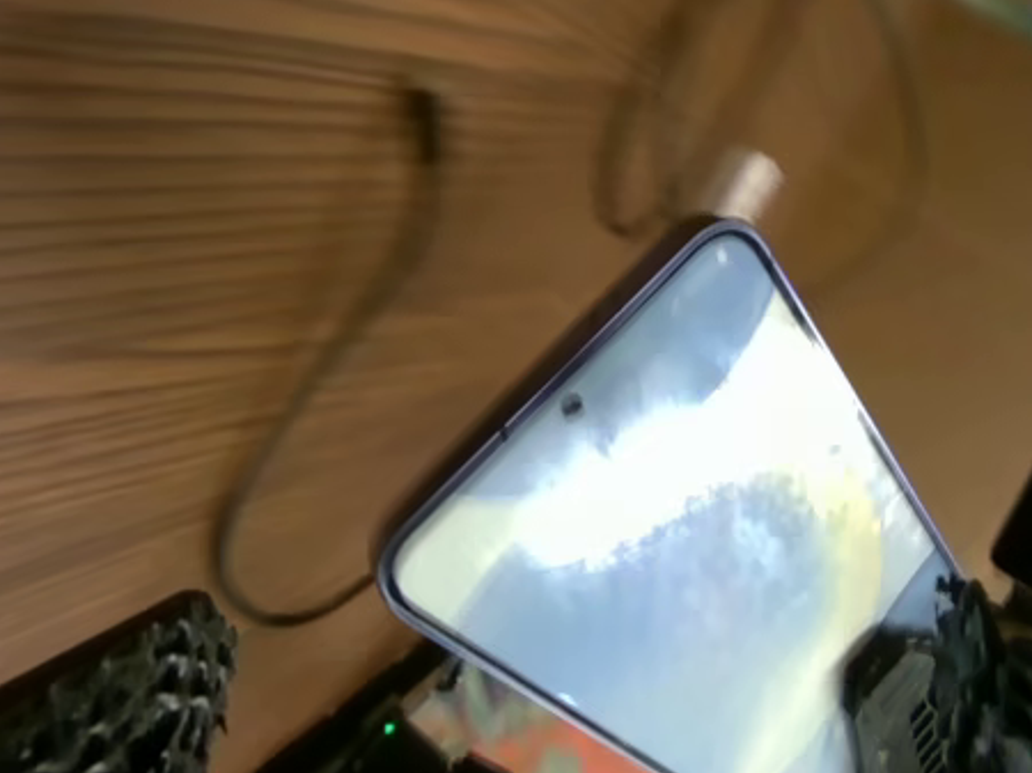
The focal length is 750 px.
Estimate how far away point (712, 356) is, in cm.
11.1
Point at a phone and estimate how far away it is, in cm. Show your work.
Pixel: (661, 542)
Edge pixels: (555, 711), (856, 400)
Size in the image = sqrt((856 - 555)**2 + (711 - 400)**2) = 433 px
Real size ~ 7.5 cm
Distance from the camera = focal length * real size / size in the image = 750 * 7.5 / 433 = 13.0 cm
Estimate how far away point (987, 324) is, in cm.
87.0
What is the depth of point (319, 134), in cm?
20.3
